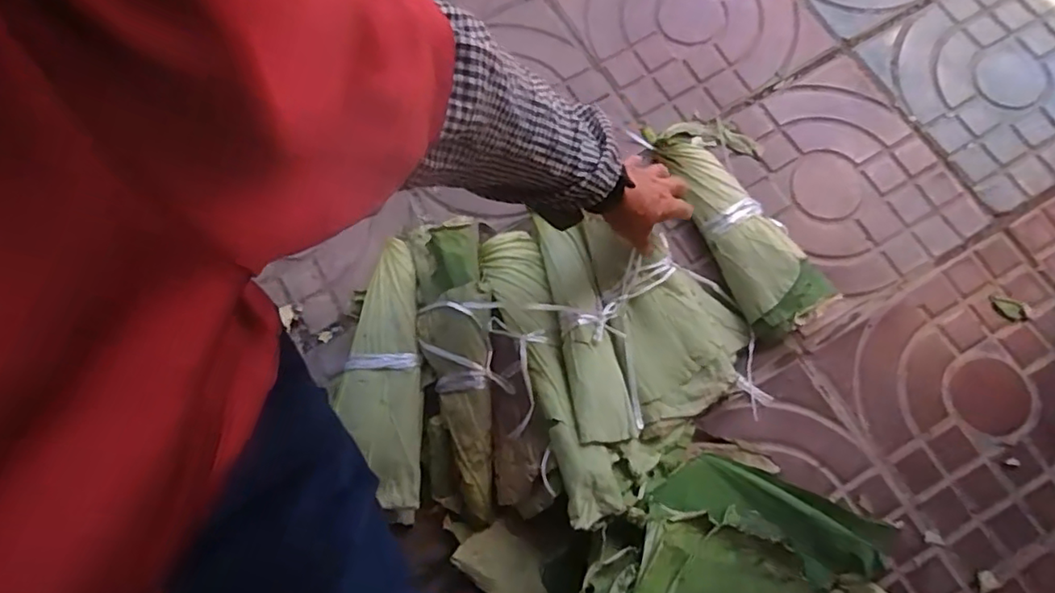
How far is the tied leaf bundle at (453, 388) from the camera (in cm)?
65.6
